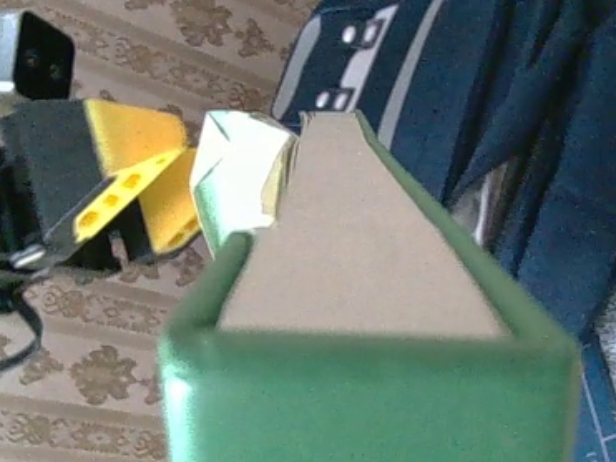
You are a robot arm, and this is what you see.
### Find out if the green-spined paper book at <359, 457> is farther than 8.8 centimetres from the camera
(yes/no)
no

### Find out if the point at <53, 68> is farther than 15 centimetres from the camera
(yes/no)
yes

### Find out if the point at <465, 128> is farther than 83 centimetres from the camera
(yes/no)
no

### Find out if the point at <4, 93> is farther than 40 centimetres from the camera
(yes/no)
no

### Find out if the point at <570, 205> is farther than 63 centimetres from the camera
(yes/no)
no

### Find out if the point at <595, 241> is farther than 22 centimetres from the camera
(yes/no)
yes

